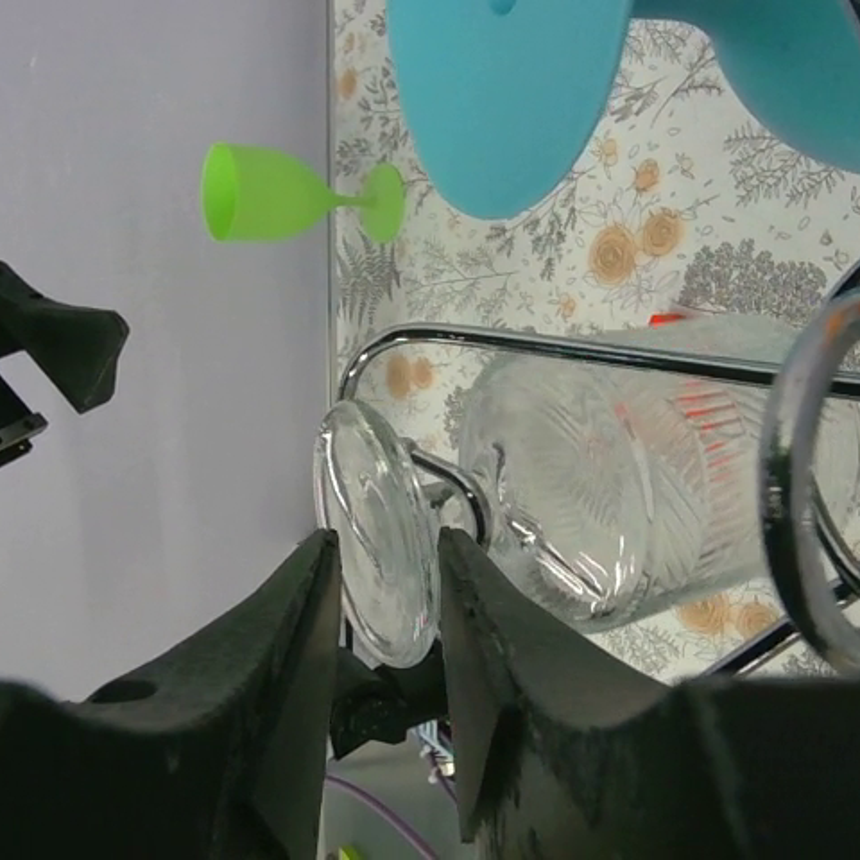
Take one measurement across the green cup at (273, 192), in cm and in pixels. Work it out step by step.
Actual size ≈ 18.6 cm
Endpoints: (201, 192), (404, 192)
Size in the image = 404 - 201 = 203 px
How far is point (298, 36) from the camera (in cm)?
86.0
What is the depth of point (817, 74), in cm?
15.2
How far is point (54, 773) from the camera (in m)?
0.03
